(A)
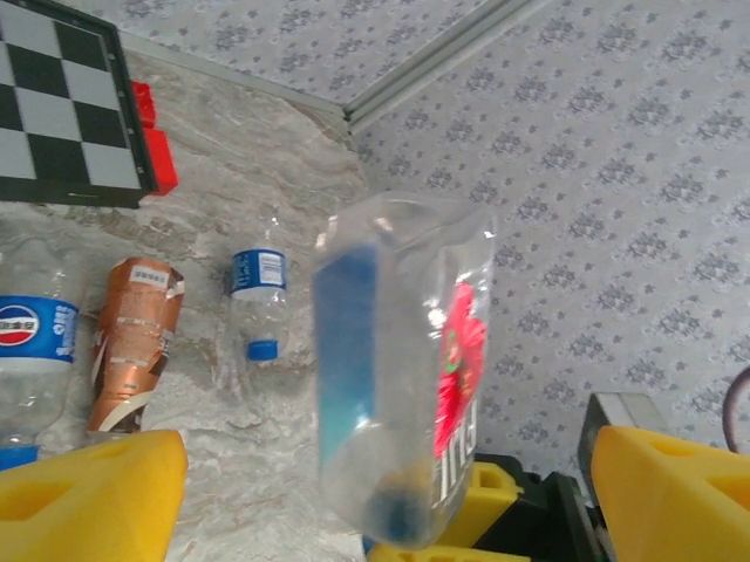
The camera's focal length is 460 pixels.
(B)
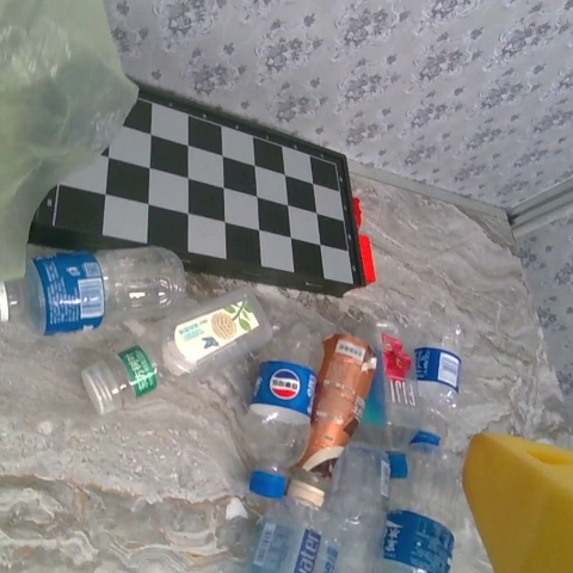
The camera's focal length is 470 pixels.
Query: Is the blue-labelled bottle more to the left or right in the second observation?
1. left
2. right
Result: 1
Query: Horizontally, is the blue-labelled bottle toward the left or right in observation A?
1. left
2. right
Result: 1
